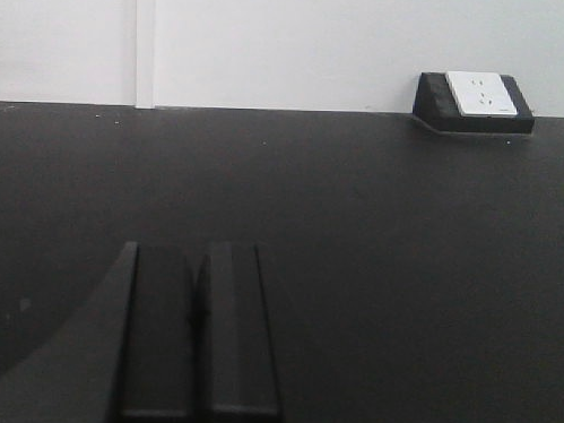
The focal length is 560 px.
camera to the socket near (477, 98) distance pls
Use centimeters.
The depth is 83.5 cm.
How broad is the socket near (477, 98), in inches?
Roughly 3.5 in.
